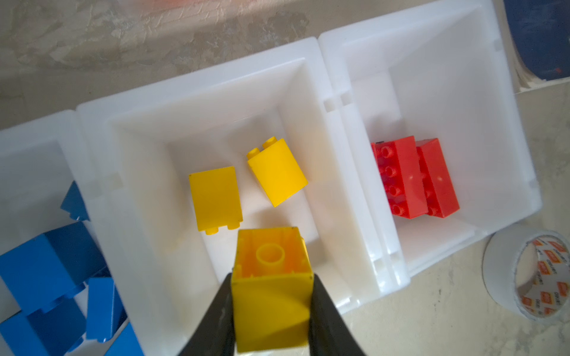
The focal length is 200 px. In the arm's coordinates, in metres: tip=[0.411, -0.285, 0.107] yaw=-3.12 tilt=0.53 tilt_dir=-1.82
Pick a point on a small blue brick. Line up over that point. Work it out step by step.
Small blue brick: pixel (40, 334)
Spot straight below the gripper: (273, 287)
Error right in the picture ≈ -0.140 m
Error up in the picture ≈ -0.043 m
Picture right, in the arm's axes = (cos(yaw), sin(yaw)) = (cos(-3.12), sin(-3.12)) = (-1.000, -0.022)
Picture up, in the arm's axes = (-sin(yaw), cos(yaw)) = (0.022, -1.000)
Move = error right × picture right + error up × picture up = -0.140 × (-1.000, -0.022) + (-0.043) × (0.022, -1.000) = (0.139, 0.046) m
Target = tip + move = (0.411, -0.285) + (0.139, 0.046) = (0.550, -0.239) m
Distance to move = √(0.139² + 0.046²) = 0.146 m
Lined up before the move (within 0.02 m)? 0.146 ≥ 0.02, so no
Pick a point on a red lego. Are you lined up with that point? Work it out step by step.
Red lego: pixel (394, 153)
Spot straight below the gripper: (273, 287)
Error right in the picture ≈ 0.114 m
Error up in the picture ≈ 0.069 m
Picture right, in the arm's axes = (cos(yaw), sin(yaw)) = (cos(-3.12), sin(-3.12)) = (-1.000, -0.022)
Picture up, in the arm's axes = (-sin(yaw), cos(yaw)) = (0.022, -1.000)
Move = error right × picture right + error up × picture up = 0.114 × (-1.000, -0.022) + 0.069 × (0.022, -1.000) = (-0.112, -0.072) m
Target = tip + move = (0.411, -0.285) + (-0.112, -0.072) = (0.299, -0.357) m
Distance to move = √((-0.112)² + (-0.072)²) = 0.133 m
Lined up (within 0.02 m)? 0.133 ≥ 0.02, so no
